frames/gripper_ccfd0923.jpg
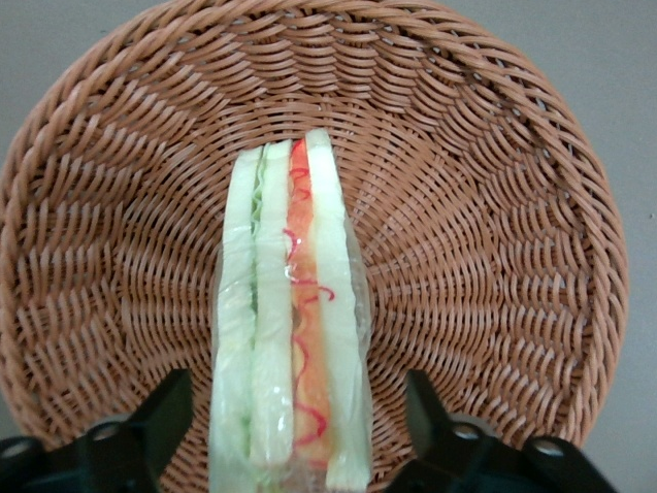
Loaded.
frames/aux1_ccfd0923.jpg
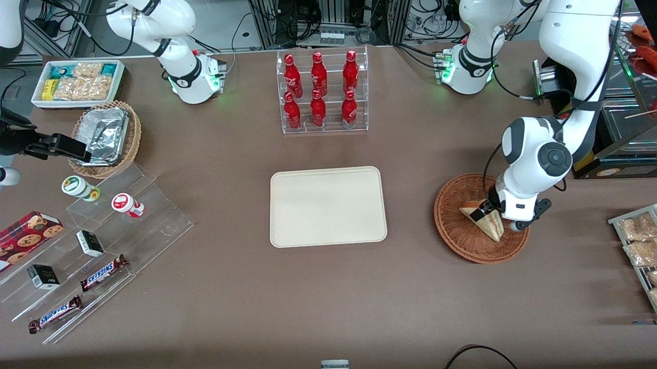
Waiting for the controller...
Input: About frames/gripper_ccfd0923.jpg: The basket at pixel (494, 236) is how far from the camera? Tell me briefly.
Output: That's 8.6 inches.
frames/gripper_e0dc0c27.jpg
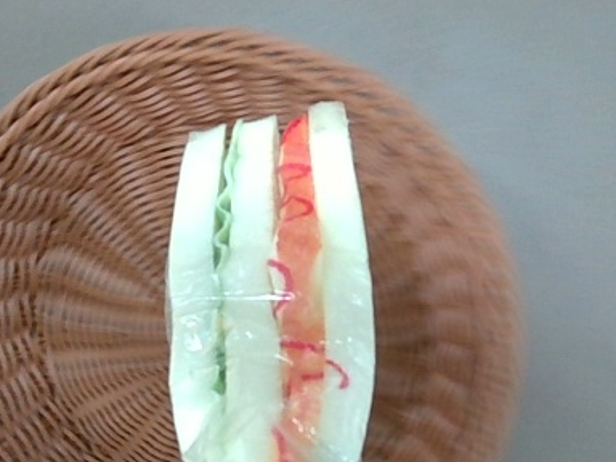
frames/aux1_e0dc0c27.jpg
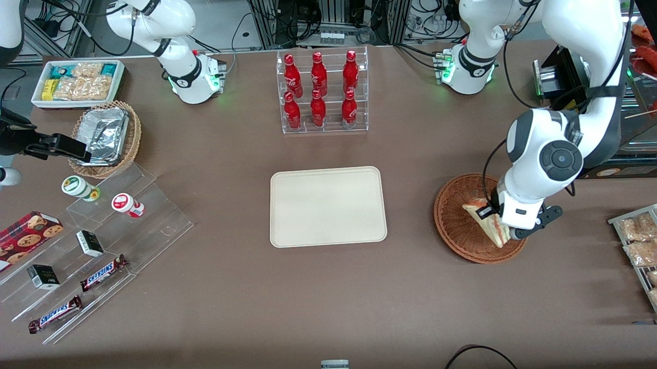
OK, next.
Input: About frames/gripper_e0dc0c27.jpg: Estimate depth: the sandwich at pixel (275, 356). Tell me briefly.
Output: Approximately 5.2 inches.
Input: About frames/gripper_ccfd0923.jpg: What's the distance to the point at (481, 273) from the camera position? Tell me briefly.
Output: Estimated at 8.6 inches.
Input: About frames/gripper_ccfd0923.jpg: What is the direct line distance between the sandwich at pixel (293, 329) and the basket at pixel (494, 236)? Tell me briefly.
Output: I'd say 5.6 inches.
